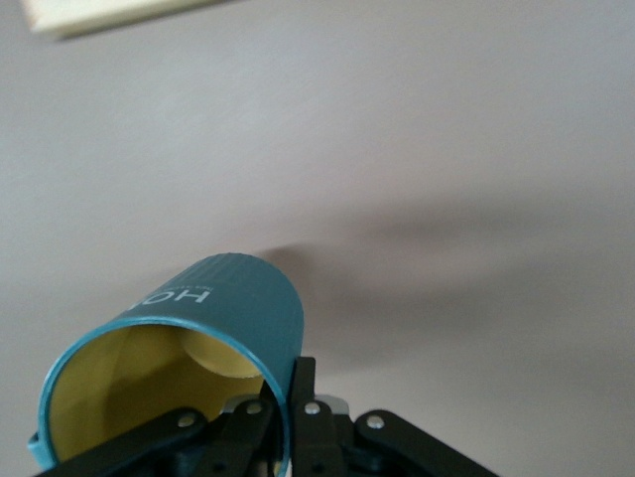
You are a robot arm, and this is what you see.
Measured from the camera, the point at (600, 351) is 27.8 cm away.
From the camera, the point at (608, 42) is more distant than the cup at pixel (190, 369) by 3.5 cm.
The camera is separated from the point at (537, 110) by 24.6 cm.
The Euclidean distance from the cup at pixel (190, 369) to the point at (608, 42) measures 31.4 cm.
From the lens, the point at (200, 60) is about 25.0 cm away.
